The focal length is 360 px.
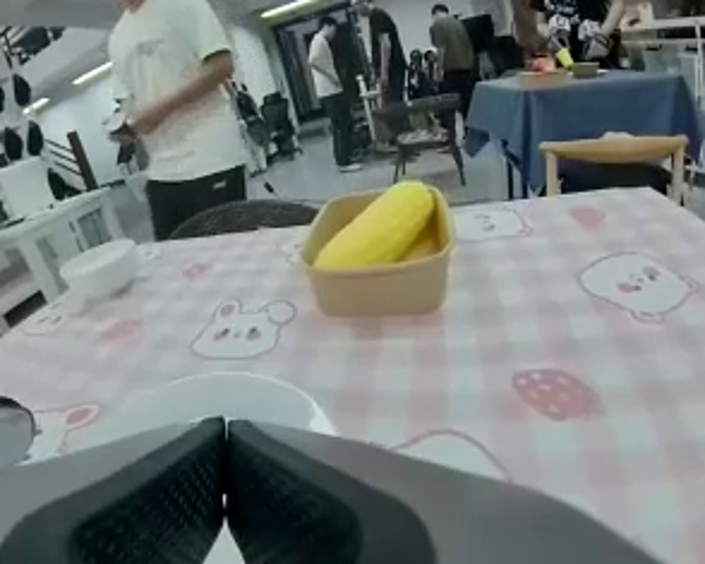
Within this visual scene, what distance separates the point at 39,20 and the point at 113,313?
15.365 feet

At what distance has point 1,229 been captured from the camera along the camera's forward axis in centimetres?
122.1

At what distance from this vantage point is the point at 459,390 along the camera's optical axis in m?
0.214

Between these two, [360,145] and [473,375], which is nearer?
[473,375]

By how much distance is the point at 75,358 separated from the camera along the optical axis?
26.5 centimetres

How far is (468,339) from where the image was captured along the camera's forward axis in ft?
0.818

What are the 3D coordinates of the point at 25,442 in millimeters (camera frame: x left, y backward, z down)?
(135, -110, 78)

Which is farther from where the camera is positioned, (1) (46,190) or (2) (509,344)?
(1) (46,190)

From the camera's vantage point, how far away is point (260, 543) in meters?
0.091

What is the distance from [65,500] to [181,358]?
8.79 inches

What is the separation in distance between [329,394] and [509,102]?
147.2 centimetres

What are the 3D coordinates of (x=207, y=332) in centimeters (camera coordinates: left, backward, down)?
(12.0, -29.1, 4.5)

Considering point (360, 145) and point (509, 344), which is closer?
point (509, 344)

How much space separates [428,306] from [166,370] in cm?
20.1

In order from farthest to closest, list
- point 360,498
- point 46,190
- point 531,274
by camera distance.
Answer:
point 46,190
point 531,274
point 360,498

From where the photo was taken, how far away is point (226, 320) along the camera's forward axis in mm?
304

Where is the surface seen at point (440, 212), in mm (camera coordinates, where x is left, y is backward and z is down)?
(-82, -344, -62)

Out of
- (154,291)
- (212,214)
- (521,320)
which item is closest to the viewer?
(521,320)

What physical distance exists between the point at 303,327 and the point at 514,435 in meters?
0.162

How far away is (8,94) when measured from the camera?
5.952ft

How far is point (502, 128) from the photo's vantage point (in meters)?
1.429

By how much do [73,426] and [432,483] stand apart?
0.245 meters

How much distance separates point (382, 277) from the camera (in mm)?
261
